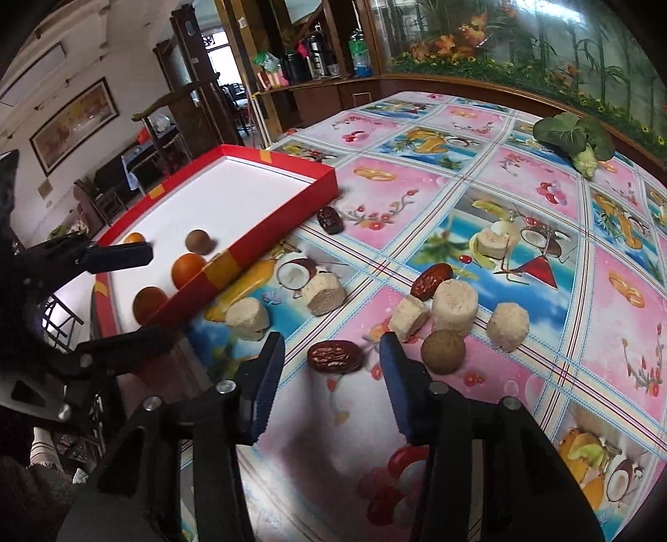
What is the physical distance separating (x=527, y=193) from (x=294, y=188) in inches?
9.89

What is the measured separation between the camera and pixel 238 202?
0.882 ft

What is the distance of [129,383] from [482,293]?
0.272 meters

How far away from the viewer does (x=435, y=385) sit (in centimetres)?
7.6

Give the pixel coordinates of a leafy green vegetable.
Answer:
[575, 135]

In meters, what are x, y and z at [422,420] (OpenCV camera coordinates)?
(0.028, 0.045, 0.066)

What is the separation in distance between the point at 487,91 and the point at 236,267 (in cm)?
124.6

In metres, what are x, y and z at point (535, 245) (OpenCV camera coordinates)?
(0.163, -0.023, 0.155)

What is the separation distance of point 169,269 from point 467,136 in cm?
42.3

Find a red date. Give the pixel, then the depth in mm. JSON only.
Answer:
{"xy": [335, 356], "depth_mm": 127}

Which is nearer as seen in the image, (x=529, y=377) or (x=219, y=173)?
(x=529, y=377)

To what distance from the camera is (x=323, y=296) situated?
149 mm

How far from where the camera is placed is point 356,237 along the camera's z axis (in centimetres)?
20.3

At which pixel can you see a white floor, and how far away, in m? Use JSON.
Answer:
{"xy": [233, 196], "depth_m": 0.281}

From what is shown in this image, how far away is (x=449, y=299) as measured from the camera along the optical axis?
0.393 ft

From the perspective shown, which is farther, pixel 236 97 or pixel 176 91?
pixel 236 97

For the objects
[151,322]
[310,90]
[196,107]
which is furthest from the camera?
[310,90]

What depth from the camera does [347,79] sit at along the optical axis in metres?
1.154

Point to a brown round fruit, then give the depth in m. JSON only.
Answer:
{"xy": [199, 242], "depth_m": 0.212}

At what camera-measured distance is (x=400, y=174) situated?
10.03 inches

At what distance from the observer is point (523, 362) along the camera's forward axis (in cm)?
10.8
